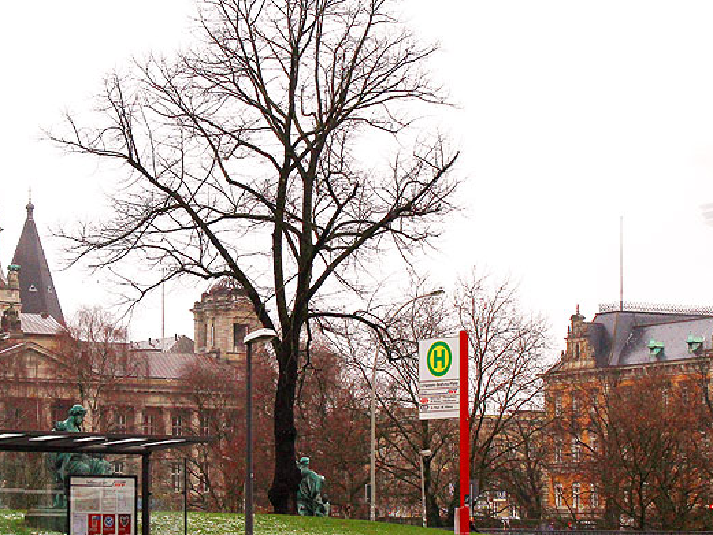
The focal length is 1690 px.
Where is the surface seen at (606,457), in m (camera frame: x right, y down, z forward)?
(11.21, 8.54, 76.31)

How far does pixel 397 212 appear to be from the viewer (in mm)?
47738

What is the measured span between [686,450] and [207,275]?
113ft

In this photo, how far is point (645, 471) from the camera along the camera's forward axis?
73.4 meters

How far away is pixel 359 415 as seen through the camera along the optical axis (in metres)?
76.5

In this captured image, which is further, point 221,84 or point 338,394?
point 338,394

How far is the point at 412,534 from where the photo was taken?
44.7 meters

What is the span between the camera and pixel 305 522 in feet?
144

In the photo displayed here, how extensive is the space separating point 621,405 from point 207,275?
37.2 meters

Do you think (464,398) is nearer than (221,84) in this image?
Yes

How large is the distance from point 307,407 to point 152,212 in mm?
31707

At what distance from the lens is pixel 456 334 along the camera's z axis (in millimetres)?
19410

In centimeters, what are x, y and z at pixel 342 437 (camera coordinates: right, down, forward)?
(-63, 781, 7759)

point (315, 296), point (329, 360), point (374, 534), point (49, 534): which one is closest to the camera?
point (49, 534)

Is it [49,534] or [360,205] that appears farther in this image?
[360,205]

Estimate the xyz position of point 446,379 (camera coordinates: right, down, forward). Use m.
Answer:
(1.04, 1.30, 19.60)

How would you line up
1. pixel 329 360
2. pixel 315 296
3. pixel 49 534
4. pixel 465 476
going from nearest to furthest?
pixel 465 476, pixel 49 534, pixel 315 296, pixel 329 360

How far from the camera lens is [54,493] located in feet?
71.5

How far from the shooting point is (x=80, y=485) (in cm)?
2195

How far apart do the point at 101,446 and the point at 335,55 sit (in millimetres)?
28998

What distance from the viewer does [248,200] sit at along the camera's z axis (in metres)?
47.9

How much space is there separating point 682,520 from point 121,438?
176 ft

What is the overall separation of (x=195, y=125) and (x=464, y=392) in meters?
29.7
